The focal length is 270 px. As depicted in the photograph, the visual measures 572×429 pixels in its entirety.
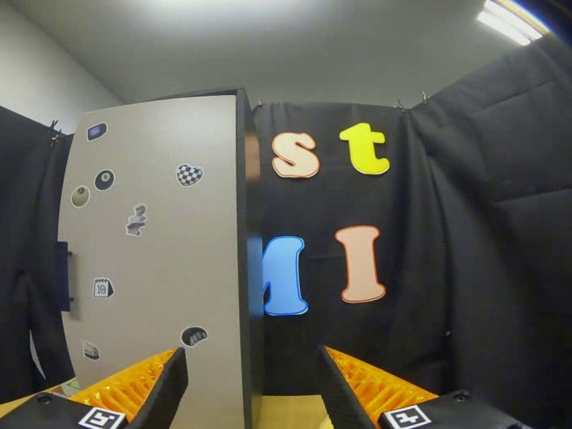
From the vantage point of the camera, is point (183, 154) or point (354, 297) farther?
point (354, 297)

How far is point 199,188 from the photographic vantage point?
45.5 centimetres

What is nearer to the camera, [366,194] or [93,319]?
[93,319]

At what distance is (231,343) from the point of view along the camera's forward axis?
1.390ft

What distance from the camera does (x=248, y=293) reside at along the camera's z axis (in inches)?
17.44

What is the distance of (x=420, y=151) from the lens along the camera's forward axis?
105.4 centimetres

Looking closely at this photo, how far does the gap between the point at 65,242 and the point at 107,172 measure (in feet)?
0.548

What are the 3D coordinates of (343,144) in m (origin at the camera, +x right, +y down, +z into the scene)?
(0.263, -0.359, 1.138)

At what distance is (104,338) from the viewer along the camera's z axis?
35.2 centimetres

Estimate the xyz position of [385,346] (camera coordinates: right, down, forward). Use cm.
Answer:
(40.7, 56.0, 85.7)

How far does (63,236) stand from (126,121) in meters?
0.279

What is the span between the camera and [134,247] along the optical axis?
0.399 metres

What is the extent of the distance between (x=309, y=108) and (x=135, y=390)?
135.8 centimetres

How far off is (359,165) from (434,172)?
0.329 metres

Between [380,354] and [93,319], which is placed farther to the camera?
[380,354]

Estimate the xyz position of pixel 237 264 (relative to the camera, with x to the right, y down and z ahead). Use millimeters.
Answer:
(-85, 101, 453)

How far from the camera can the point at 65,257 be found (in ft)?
1.141

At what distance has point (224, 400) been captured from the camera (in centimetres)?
39.6

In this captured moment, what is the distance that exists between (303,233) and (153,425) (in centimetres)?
93.5

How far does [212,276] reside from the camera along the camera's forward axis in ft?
1.432

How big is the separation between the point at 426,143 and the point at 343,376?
1.209m
